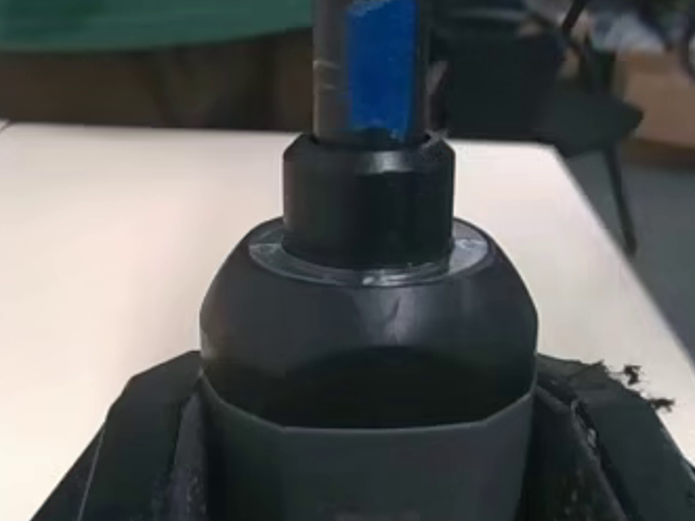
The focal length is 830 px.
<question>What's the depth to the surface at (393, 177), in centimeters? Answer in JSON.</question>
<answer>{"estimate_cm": 7.4}</answer>
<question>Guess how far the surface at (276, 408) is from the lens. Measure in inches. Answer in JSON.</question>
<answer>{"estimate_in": 2.9}</answer>
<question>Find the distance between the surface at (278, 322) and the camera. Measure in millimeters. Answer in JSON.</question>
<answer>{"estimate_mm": 74}</answer>
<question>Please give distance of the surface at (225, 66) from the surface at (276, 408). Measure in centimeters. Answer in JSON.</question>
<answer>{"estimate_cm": 55.6}</answer>
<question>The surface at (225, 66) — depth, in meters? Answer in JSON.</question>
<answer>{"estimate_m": 0.602}</answer>
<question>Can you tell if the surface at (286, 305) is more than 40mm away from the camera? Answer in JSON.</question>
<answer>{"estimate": true}</answer>
